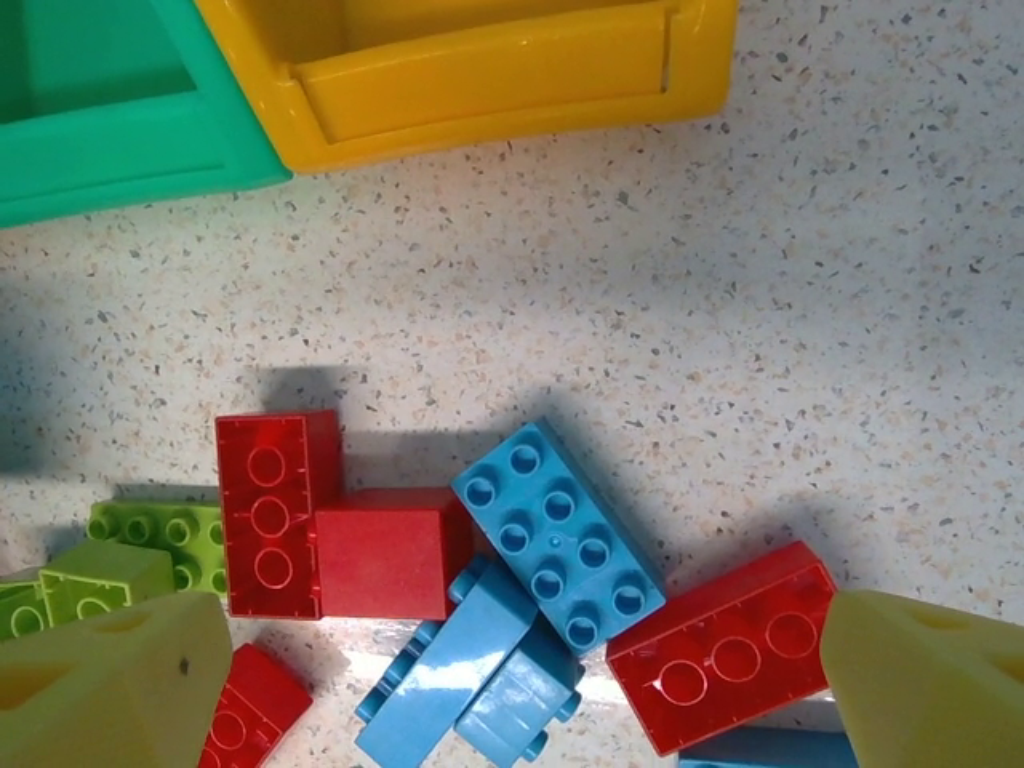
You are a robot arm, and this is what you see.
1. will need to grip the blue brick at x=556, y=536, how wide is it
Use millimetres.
32 millimetres
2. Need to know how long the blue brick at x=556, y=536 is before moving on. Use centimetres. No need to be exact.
6 centimetres
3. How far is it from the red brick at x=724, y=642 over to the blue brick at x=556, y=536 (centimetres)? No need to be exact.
5 centimetres
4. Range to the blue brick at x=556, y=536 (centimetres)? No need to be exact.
18 centimetres
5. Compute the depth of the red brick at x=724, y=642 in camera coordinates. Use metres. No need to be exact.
0.17 metres
